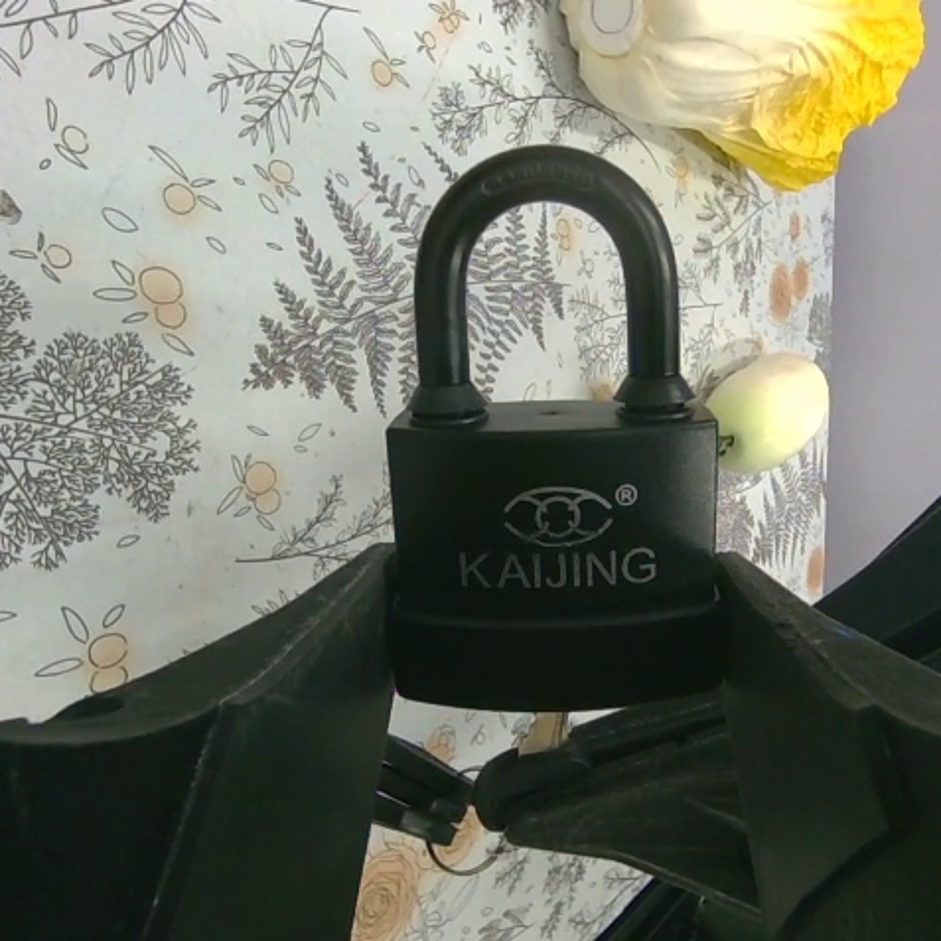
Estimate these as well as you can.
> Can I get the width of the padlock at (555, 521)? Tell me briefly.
Something like 50 mm.
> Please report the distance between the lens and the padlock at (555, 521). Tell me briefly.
118 mm.
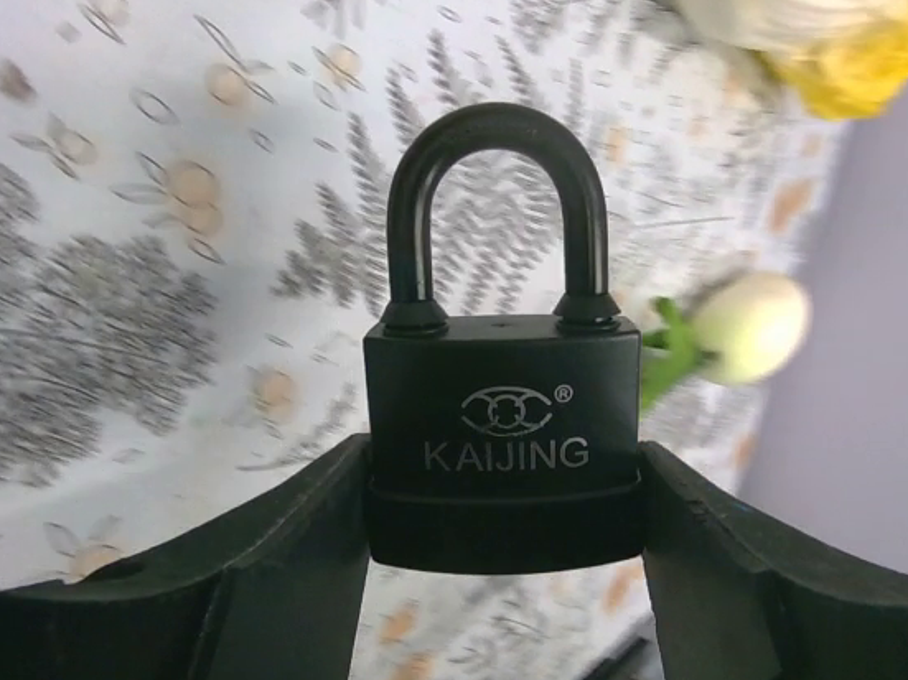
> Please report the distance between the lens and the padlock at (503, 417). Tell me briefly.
118 mm.
